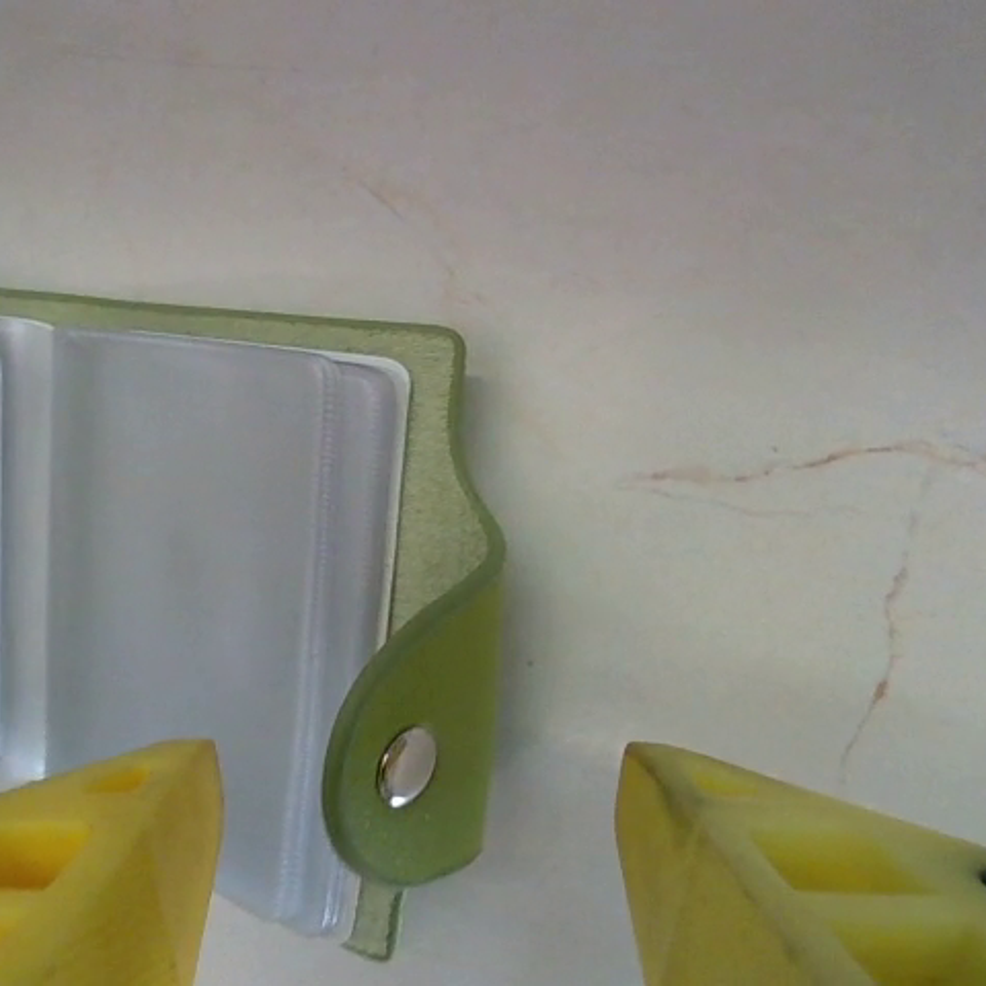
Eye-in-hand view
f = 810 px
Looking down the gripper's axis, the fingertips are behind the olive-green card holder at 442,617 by 2.5 centimetres.
